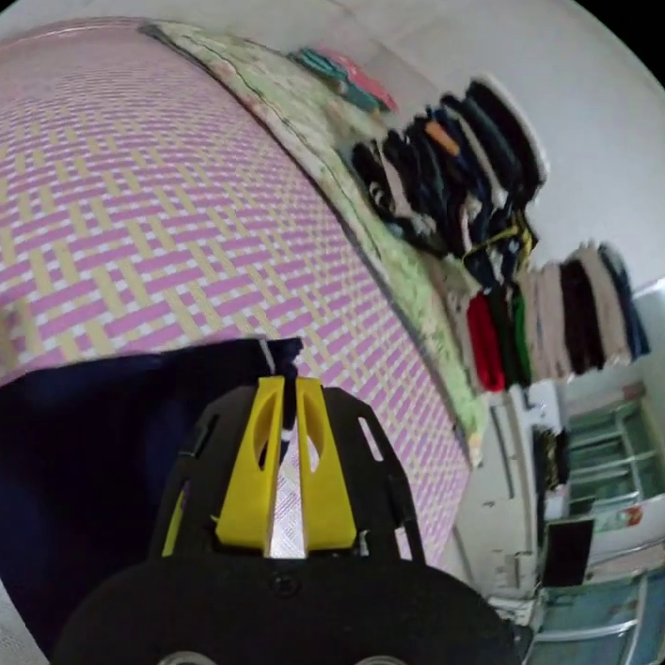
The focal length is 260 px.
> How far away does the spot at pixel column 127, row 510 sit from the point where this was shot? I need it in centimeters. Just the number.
14.0
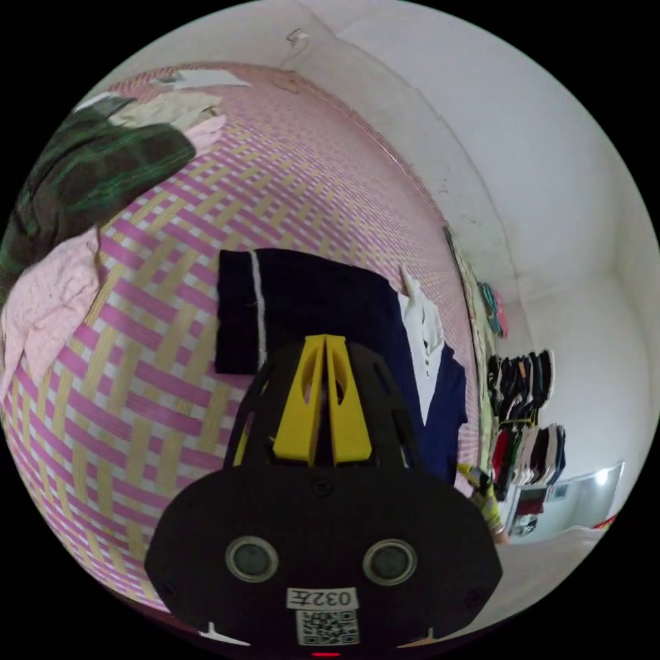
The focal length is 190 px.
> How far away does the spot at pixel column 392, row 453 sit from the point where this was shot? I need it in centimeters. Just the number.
6.1
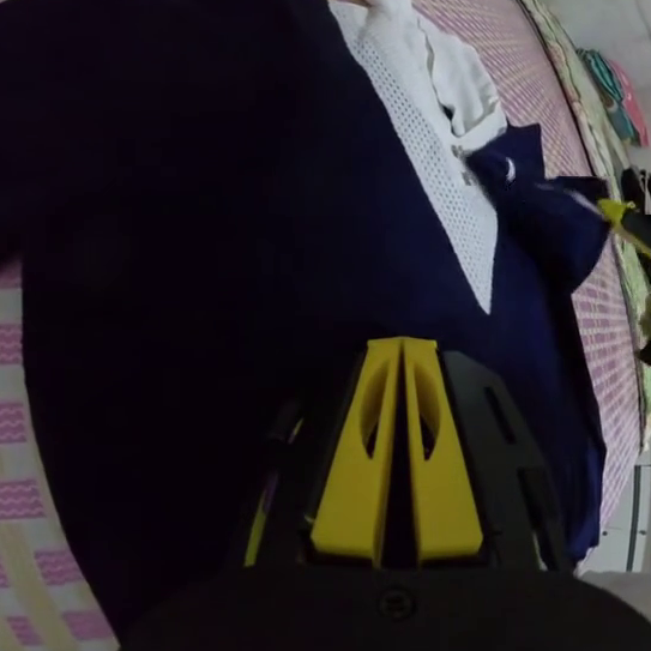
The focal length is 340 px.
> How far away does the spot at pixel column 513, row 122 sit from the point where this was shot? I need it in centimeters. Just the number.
37.2
